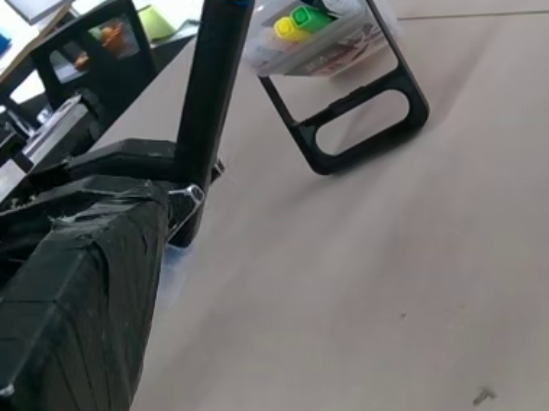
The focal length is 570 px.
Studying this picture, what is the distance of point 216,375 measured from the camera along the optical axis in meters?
0.29

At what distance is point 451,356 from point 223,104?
138mm

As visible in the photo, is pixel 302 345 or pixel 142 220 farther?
pixel 302 345

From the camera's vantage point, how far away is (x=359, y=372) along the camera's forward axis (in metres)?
0.24

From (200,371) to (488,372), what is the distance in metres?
0.15

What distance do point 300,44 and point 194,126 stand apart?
0.17m

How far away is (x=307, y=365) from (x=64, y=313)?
0.21 m

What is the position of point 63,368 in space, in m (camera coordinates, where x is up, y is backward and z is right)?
(-0.017, -0.063, -0.023)

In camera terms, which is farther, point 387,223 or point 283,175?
point 283,175

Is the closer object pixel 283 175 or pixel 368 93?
pixel 368 93

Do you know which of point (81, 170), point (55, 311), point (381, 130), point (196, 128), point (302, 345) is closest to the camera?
point (55, 311)

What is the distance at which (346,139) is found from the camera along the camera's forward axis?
334 mm

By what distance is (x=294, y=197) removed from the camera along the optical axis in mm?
343

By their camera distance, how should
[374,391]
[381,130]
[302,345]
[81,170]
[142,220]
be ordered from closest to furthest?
[142,220], [81,170], [374,391], [302,345], [381,130]

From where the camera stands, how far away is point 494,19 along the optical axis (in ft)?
1.06

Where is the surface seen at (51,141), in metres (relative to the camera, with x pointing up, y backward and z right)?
(0.023, -0.206, -0.080)

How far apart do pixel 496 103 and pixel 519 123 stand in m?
0.02

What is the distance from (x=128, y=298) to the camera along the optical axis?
0.272 ft

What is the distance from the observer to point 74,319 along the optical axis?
0.07m

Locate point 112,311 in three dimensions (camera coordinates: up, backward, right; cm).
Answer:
(-1.4, -7.7, -2.1)

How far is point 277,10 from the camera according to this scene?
294 mm

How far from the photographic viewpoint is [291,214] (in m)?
0.34

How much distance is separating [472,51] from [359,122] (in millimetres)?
77
